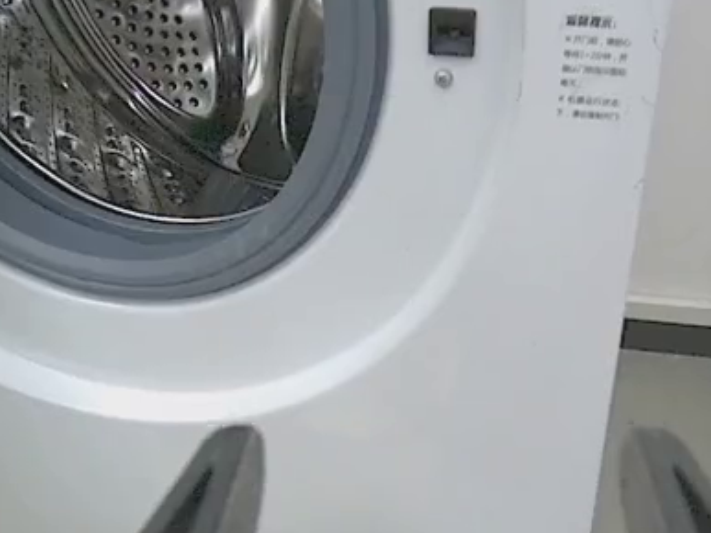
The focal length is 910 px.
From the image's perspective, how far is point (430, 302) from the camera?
0.502 m

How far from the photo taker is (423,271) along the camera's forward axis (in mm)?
509

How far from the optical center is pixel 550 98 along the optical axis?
1.404ft

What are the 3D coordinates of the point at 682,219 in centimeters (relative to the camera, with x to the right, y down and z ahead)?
(34.9, -5.1, 95.9)

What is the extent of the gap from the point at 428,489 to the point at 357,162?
212 mm

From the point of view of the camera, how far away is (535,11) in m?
0.412

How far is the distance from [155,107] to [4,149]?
0.261 m

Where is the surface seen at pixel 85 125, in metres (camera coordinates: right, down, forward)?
(-0.233, -0.120, 0.831)

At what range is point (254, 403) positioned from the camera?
569 mm

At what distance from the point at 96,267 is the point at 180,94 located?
0.363m

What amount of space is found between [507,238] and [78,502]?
1.264 ft

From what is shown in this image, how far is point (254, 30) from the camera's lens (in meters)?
0.876

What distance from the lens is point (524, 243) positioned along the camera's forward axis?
46.6 cm

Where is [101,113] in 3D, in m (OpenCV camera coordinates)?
(-0.224, -0.134, 0.851)

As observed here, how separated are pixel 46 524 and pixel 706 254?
0.711 meters

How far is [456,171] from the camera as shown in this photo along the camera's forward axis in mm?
477

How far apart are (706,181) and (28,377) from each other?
26.88 inches

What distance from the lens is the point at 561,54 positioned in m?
0.417
